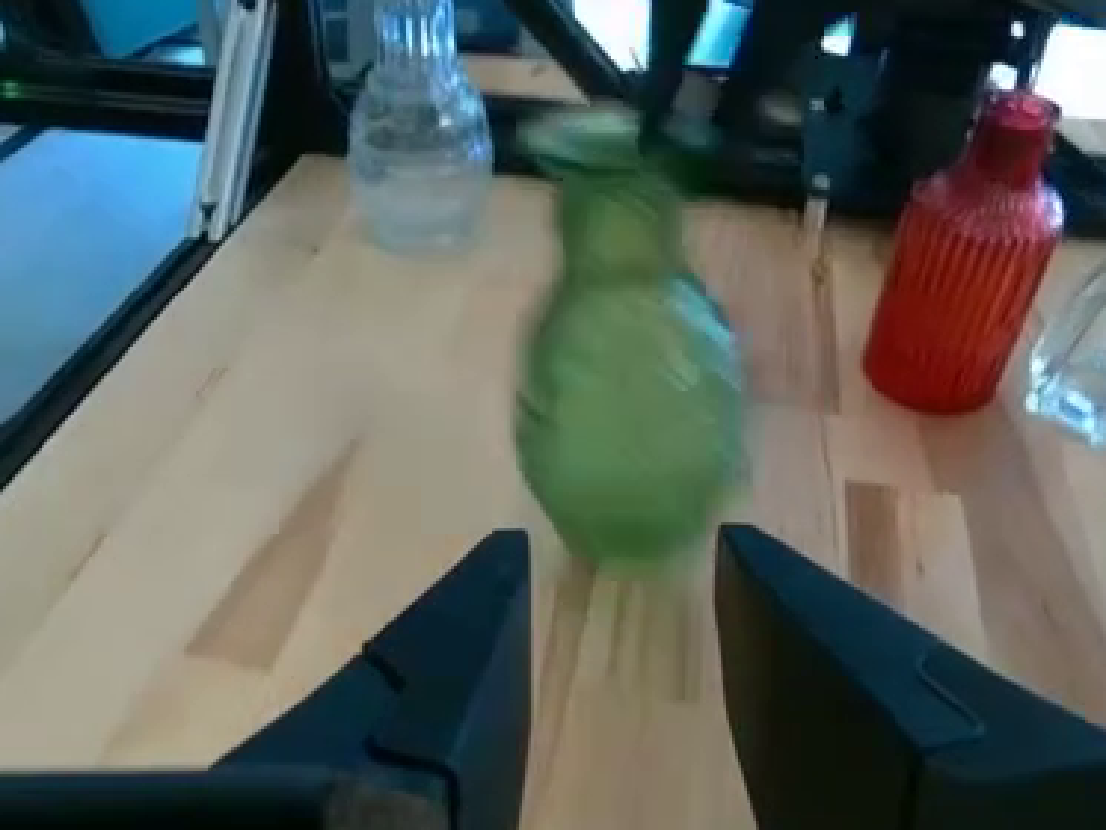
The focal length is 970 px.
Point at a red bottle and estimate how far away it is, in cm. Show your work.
Pixel: (979, 226)
Edge pixels: (909, 407), (1031, 96)
Size in the image = sqrt((1031 - 909)^2 + (407 - 96)^2) = 334 px
Physical size: about 13.1 cm
Distance from the camera = focal length * physical size / size in the image = 970 * 13.1 / 334 = 38.0 cm
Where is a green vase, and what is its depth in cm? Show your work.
Pixel: (630, 446)
Edge pixels: (529, 336), (730, 336)
Size in the image = 730 - 529 = 201 px
Physical size: about 5.6 cm
Distance from the camera = focal length * physical size / size in the image = 970 * 5.6 / 201 = 27.0 cm
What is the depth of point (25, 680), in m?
0.303
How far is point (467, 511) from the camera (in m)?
0.364
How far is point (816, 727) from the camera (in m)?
0.074
